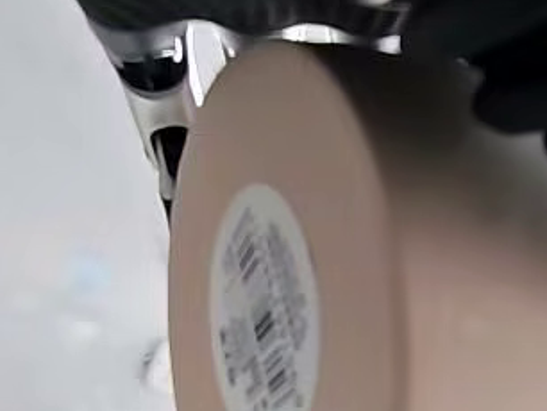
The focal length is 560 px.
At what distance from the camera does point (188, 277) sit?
4.35 inches

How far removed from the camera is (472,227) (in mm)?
68

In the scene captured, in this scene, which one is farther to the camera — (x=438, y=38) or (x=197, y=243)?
(x=197, y=243)

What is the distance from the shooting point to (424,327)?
6.1cm

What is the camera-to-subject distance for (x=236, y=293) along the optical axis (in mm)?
94

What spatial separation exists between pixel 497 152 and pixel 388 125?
16 millimetres

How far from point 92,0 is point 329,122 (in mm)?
45

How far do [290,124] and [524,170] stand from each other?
0.033m

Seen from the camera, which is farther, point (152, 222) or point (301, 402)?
point (152, 222)

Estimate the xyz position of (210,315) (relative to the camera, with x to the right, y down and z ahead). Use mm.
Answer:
(-12, 20, 101)

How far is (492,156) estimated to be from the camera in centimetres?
7.4

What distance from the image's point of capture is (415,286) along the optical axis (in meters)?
0.062

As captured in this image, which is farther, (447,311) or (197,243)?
(197,243)

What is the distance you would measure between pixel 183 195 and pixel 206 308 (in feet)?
0.076

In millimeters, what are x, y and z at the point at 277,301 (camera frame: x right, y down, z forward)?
(0, 14, 83)

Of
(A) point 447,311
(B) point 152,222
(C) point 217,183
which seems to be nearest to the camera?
(A) point 447,311

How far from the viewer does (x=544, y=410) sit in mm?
66

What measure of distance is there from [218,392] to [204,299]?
0.017m

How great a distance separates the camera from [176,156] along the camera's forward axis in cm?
13.4

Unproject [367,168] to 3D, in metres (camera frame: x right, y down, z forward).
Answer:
(0.011, -0.004, 0.069)

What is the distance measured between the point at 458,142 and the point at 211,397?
6.2 cm

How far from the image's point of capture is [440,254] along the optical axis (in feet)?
0.214

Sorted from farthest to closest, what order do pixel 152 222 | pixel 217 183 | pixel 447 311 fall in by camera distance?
pixel 152 222, pixel 217 183, pixel 447 311
